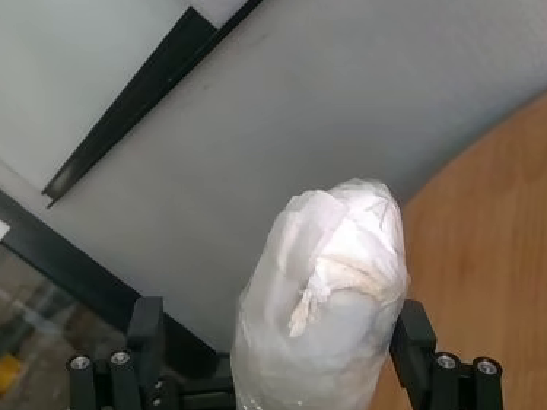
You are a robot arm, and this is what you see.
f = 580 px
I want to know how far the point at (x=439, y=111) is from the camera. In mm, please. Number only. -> 647
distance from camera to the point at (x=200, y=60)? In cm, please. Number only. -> 76.1
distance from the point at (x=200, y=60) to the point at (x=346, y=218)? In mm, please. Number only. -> 641
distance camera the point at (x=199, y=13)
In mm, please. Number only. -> 676
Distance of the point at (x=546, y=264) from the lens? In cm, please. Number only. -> 40.4
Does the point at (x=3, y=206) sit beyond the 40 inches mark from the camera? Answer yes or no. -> yes
